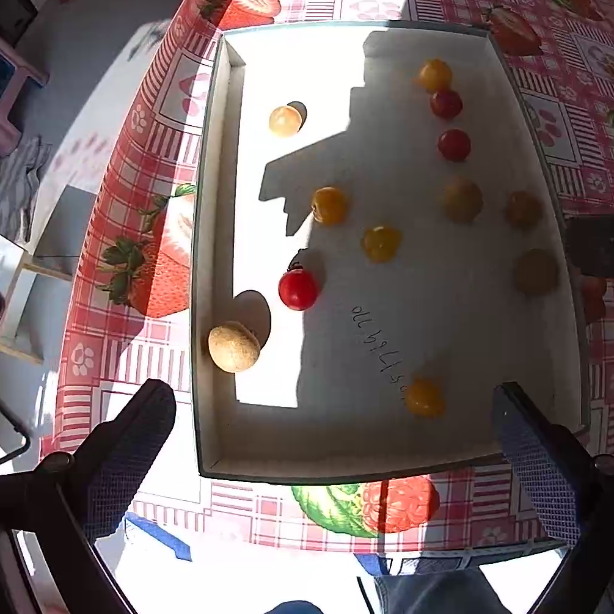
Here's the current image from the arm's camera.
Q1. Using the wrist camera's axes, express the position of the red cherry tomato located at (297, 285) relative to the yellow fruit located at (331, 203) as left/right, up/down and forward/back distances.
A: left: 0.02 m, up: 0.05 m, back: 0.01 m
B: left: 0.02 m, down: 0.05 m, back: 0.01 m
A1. B

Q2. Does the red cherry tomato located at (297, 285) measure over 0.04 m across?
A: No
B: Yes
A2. A

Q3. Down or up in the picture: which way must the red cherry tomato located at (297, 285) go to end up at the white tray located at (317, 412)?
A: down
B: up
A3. A

